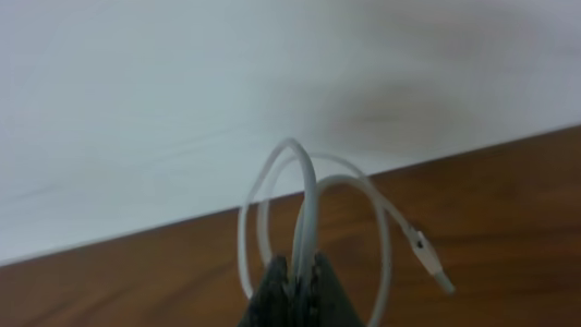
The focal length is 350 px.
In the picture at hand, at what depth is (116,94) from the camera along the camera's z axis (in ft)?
0.848

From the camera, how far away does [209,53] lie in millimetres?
238

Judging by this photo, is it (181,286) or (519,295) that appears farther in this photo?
(181,286)

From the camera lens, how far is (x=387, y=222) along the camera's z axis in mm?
401

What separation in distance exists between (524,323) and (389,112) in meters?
0.234

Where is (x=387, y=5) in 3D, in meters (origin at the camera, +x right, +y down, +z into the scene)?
(0.062, -0.101, 0.226)

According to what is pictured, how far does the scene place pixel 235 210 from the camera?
17.86 inches

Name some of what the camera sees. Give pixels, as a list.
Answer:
- white cable (310,212)

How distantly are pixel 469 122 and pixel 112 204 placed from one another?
39.4 cm

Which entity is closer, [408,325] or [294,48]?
[294,48]

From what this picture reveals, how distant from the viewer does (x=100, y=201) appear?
0.384 meters

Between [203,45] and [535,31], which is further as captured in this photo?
[535,31]

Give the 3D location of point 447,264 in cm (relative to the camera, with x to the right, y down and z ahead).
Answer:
(16.4, 10.5, 36.7)

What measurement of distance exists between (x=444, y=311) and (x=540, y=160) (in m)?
0.200

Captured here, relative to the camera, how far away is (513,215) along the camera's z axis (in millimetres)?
372

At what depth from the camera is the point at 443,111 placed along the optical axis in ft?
1.104

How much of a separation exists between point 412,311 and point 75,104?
35.5cm

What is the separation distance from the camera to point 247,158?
1.166 feet
